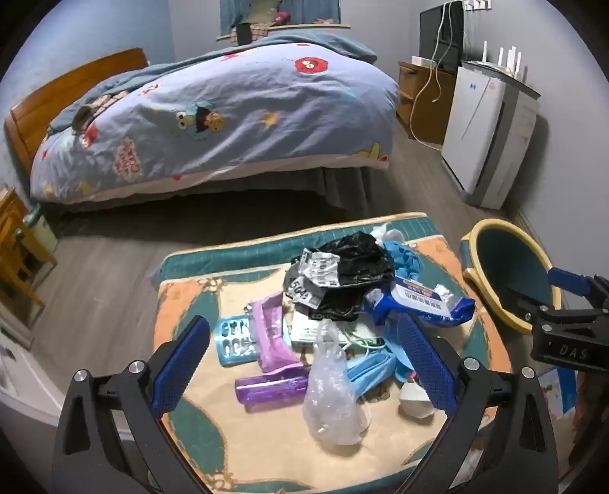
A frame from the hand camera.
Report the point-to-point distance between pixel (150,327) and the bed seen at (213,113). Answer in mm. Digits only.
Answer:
599
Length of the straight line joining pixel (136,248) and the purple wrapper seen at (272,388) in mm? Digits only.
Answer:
805
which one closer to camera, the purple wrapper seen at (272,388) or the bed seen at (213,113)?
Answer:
purple wrapper
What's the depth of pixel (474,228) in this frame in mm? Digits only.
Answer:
357
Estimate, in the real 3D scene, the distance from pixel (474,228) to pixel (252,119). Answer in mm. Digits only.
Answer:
525
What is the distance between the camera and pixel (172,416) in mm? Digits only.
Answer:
208
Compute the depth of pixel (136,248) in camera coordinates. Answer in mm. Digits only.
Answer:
725
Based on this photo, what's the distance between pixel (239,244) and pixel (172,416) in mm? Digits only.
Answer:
294
